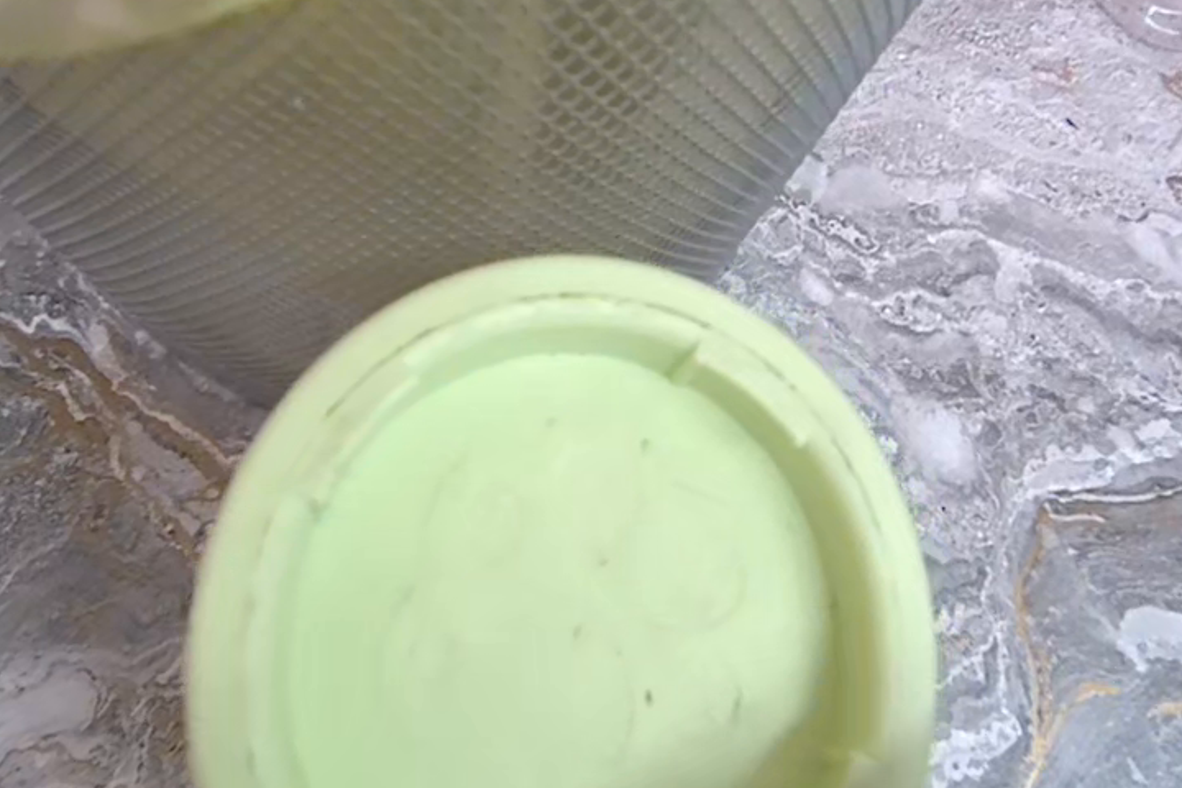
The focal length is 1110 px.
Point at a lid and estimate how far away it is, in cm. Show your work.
Location: (563, 668)
Endpoints: (189, 680), (934, 680)
Apparent size = 934 - 189 = 745 px
Real size ≈ 7.8 cm
Depth = focal length * real size / apparent size = 1110 * 7.8 / 745 = 11.6 cm
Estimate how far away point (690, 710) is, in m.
0.119
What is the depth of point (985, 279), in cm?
30.0
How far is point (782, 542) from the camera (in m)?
0.128
